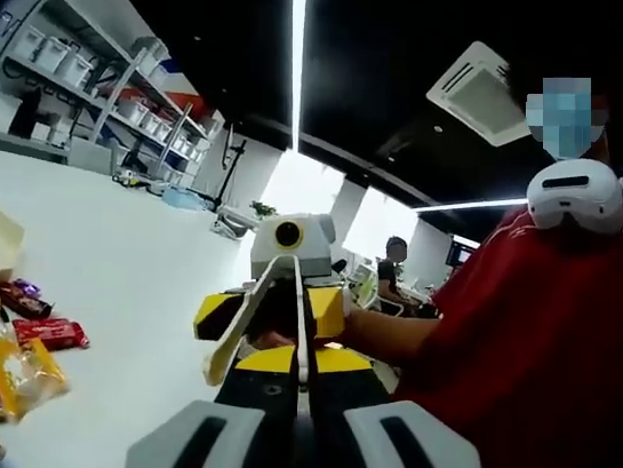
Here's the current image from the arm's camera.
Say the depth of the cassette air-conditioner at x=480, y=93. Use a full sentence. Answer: Seen from the camera, the cassette air-conditioner at x=480, y=93 lies at a depth of 140 cm.
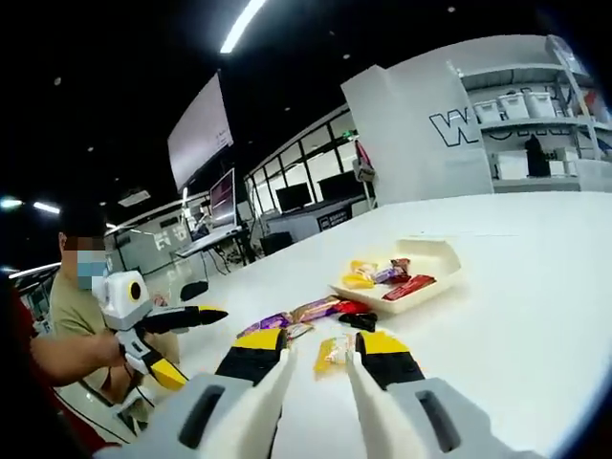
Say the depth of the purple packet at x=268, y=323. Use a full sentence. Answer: Seen from the camera, the purple packet at x=268, y=323 lies at a depth of 26 cm.
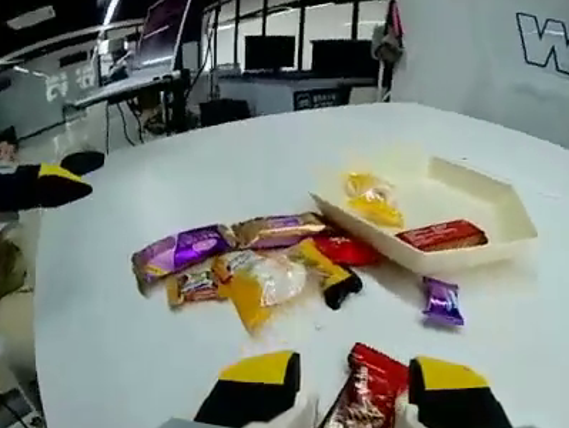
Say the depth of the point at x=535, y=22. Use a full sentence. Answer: Seen from the camera, the point at x=535, y=22 lies at a depth of 140 cm.
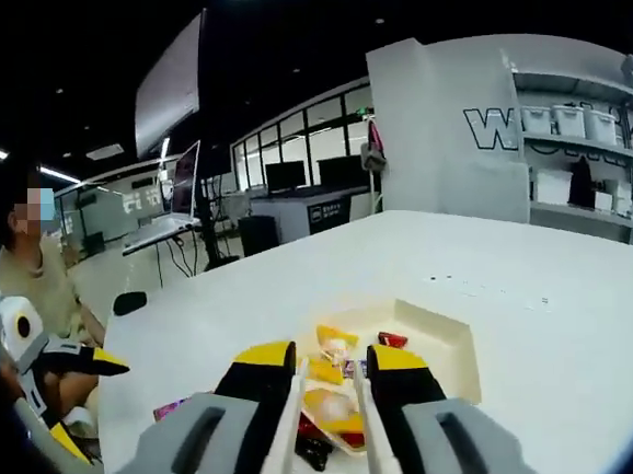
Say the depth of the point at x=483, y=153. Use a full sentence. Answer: Seen from the camera, the point at x=483, y=153 lies at a depth of 183 cm.
